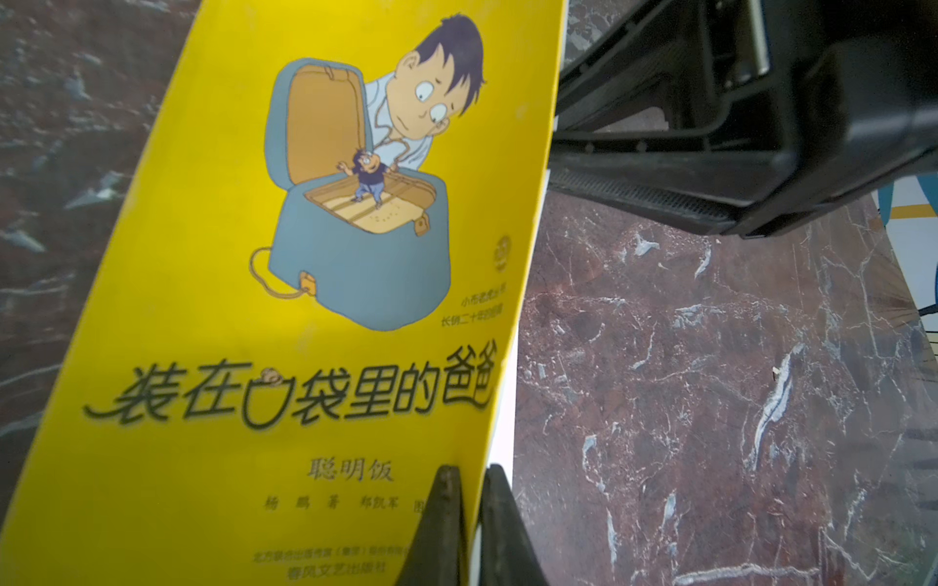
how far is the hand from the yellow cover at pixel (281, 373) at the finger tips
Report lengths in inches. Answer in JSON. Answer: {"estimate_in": 2.6}
